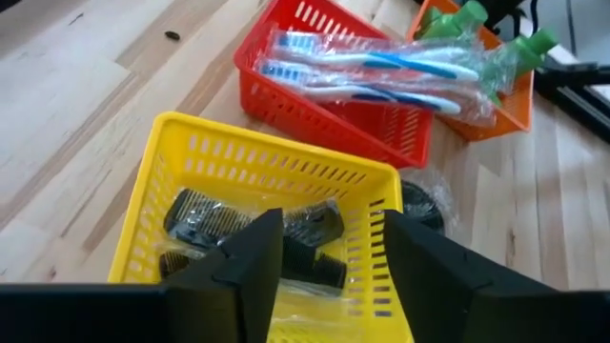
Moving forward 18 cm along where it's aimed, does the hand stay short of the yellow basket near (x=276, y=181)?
no

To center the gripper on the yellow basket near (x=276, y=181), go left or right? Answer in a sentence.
Horizontally, the yellow basket near (x=276, y=181) is offset from the gripper to the left.

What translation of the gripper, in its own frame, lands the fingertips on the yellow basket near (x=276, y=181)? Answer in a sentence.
Using the gripper's own axes, the move from the fingertips to the yellow basket near (x=276, y=181) is 3.2 cm to the left, 2.2 cm down and 10.4 cm forward.

